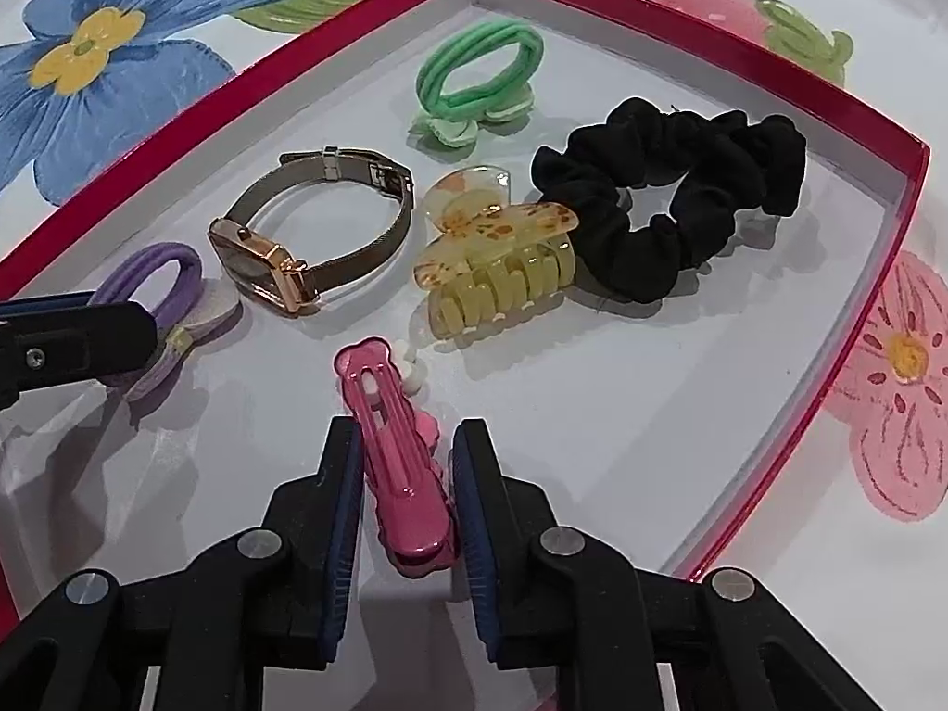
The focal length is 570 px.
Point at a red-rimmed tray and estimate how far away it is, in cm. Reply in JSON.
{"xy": [654, 423], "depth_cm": 12.4}
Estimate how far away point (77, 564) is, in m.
0.133
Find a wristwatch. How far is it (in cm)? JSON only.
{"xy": [258, 264], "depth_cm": 15.7}
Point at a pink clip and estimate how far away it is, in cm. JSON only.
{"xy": [401, 436], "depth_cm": 12.4}
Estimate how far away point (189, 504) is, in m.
0.139
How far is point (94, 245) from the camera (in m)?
0.194
